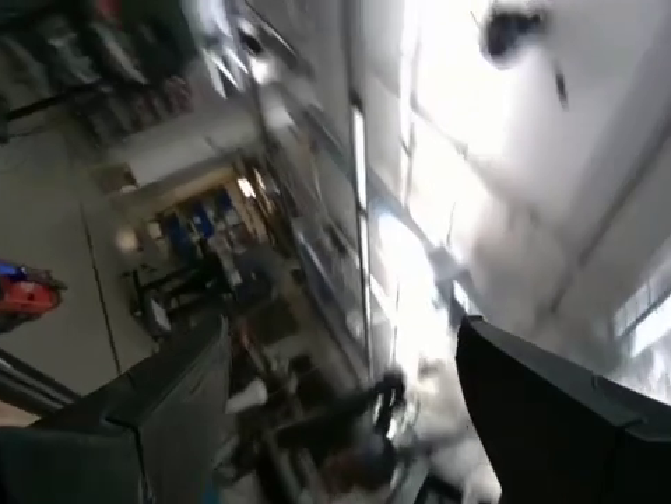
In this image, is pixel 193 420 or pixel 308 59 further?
pixel 308 59

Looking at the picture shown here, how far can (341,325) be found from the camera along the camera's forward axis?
537.6cm

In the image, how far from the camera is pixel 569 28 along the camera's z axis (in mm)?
2496

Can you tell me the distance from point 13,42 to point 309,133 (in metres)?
2.976

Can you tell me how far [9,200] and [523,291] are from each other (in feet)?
12.301

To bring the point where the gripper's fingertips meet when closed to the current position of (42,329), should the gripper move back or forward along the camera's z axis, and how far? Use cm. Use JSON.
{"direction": "forward", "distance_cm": 224.5}

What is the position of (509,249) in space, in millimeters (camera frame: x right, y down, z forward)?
(1353, -15, 3636)

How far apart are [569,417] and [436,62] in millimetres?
3764

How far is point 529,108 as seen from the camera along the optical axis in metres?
2.934

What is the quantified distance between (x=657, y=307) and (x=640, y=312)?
0.865ft

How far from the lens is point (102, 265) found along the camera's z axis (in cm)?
402.4

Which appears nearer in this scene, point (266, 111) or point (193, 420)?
point (193, 420)

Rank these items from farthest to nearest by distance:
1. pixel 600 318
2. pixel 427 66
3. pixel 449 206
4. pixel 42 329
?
pixel 449 206
pixel 427 66
pixel 600 318
pixel 42 329

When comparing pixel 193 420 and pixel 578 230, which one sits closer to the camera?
pixel 193 420

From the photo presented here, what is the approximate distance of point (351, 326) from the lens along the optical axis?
541.9 centimetres

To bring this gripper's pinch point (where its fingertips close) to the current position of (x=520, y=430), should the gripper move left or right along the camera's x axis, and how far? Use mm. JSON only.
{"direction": "right", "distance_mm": 30}

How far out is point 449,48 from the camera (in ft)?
10.818

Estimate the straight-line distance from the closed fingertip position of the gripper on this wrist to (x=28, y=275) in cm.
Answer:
187.6

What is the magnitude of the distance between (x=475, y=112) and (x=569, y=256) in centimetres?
119.6

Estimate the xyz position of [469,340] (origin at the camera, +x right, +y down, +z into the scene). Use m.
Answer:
(0.029, 0.019, 0.100)

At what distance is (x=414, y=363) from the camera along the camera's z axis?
5302mm

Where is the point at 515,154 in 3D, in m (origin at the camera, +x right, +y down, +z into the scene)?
(1.226, -0.666, 3.196)

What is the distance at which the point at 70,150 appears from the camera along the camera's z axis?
13.782ft

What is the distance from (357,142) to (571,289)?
228.8 centimetres

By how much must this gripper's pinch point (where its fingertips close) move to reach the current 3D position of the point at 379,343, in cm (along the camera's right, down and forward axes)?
(51.8, 108.6, 540.0)

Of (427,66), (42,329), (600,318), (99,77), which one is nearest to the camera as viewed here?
(42,329)

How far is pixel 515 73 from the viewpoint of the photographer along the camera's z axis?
9.559 ft
